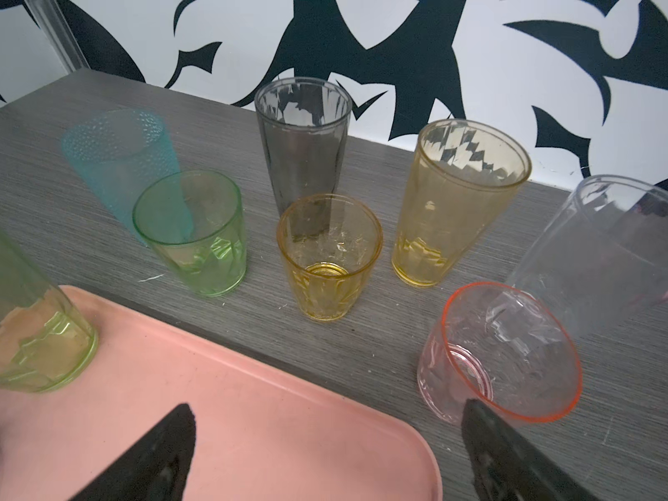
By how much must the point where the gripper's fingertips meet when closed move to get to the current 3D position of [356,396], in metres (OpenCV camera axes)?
(0.021, 0.065, 0.143)

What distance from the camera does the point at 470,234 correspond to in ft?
0.752

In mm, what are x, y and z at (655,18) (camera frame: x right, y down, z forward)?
(358, -241, 321)

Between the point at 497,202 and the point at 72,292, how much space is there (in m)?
0.379

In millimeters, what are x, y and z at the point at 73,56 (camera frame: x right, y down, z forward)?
(-529, -370, 562)

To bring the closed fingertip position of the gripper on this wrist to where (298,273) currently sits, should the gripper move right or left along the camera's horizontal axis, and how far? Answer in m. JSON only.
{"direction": "left", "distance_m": 0.024}

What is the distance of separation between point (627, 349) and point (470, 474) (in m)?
0.211

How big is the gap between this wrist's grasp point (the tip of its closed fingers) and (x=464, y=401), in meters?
0.121

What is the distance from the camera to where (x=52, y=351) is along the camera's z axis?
20.1 centimetres

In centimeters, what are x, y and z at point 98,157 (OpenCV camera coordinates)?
(-22.0, -8.2, 25.8)

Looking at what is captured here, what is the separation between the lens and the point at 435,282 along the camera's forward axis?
0.299 m

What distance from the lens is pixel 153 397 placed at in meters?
0.223

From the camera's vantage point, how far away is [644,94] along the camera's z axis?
0.364 meters

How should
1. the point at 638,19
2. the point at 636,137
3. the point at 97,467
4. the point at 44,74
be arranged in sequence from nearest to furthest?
the point at 97,467
the point at 638,19
the point at 636,137
the point at 44,74

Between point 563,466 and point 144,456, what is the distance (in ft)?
0.954

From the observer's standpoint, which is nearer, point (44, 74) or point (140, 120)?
point (140, 120)

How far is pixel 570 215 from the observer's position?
193mm

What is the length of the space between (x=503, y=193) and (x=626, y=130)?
1.209 ft

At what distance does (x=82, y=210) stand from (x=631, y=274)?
515 millimetres

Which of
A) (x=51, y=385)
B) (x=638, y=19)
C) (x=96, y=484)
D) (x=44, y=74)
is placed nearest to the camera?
(x=96, y=484)

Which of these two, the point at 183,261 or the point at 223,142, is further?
the point at 223,142

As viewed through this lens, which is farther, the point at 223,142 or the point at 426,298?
the point at 223,142

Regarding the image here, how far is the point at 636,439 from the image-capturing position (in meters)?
0.234

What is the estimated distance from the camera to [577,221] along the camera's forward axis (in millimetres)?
187

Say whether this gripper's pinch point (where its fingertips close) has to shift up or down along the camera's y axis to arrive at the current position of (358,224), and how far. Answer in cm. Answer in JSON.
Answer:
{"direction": "up", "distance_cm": 7.3}

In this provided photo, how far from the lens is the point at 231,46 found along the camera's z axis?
475mm

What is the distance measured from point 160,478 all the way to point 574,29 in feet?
1.740
